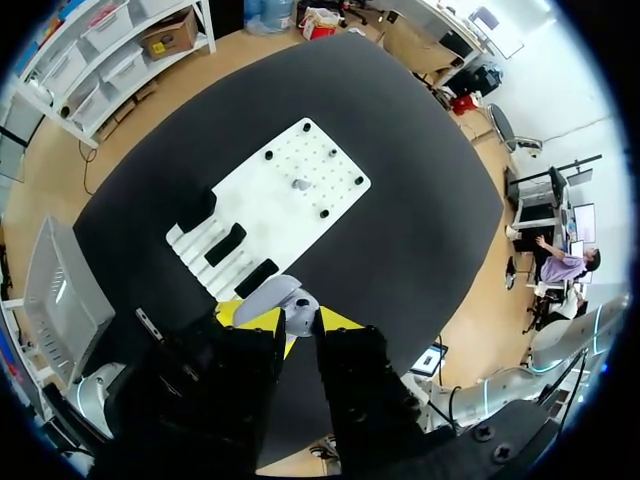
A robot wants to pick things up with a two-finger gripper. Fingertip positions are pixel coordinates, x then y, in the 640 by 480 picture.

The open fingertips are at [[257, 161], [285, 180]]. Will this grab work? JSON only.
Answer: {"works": false, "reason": "misses"}

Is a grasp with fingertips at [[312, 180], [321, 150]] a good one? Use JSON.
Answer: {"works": false, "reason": "misses"}

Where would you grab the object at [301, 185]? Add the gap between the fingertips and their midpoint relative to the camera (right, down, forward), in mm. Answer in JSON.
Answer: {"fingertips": [[282, 191], [319, 184]], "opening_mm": 56, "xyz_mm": [-9, -65, 299]}

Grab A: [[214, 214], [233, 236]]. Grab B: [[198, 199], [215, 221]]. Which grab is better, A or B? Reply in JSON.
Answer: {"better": "B", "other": "finger_hits_object"}

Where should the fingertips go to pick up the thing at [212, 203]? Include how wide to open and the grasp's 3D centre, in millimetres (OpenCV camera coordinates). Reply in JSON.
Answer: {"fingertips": [[192, 203], [210, 227]], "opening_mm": 46, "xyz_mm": [-148, -26, 270]}

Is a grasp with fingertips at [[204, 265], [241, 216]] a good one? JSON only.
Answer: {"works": true}

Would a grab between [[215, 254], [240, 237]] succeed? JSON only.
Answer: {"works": false, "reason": "too_narrow"}

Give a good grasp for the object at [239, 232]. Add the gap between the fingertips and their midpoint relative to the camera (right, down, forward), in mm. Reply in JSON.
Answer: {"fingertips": [[217, 234], [238, 257]], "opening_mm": 43, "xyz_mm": [-108, 17, 274]}

